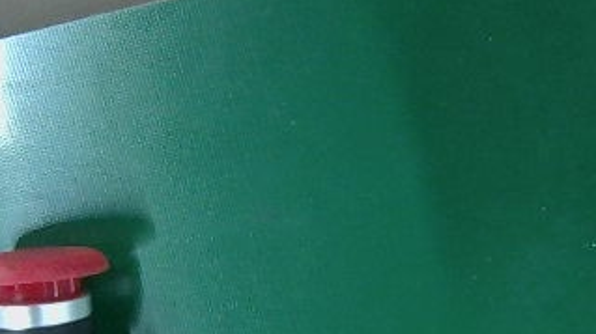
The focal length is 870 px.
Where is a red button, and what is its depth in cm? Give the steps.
Pixel: (23, 275)
Edges: (30, 248), (35, 302)
Apparent size = √((35 − 30)² + (302 − 248)²) = 54 px
Real size ≈ 1.5 cm
Distance = focal length × real size / apparent size = 870 × 1.5 / 54 = 24.2 cm
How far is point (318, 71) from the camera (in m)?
0.247
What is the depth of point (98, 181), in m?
0.251
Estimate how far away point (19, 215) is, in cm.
25.3
